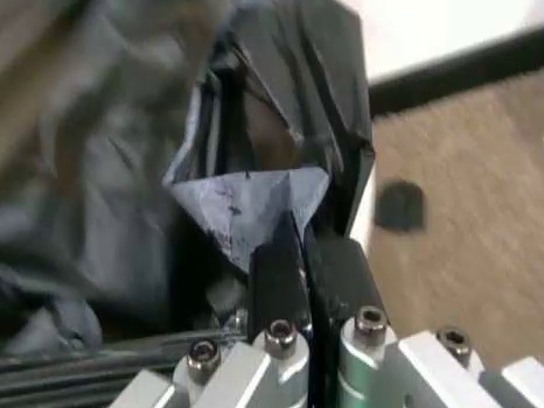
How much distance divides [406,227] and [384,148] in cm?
10.0

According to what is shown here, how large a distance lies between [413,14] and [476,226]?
0.656 feet

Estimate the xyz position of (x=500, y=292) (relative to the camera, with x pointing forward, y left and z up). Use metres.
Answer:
(0.408, -0.242, -0.071)

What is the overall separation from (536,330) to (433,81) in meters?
0.262

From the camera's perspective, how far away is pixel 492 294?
409 mm

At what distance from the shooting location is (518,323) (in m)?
0.390

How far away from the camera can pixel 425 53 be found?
494 millimetres

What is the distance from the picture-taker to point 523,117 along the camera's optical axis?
499mm

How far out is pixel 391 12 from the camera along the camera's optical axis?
45.4 centimetres

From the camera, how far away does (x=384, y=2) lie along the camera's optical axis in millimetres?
447

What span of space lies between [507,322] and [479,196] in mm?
121

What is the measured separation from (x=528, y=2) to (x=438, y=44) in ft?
0.337

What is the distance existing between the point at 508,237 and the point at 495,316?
0.076m

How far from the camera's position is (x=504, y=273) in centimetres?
41.6

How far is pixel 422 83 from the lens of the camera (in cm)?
52.1

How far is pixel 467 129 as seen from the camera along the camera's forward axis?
20.06 inches

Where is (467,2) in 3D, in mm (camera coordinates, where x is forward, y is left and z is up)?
(459, -228, 176)

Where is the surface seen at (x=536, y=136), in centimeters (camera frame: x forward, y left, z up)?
(48.2, -32.6, 6.2)
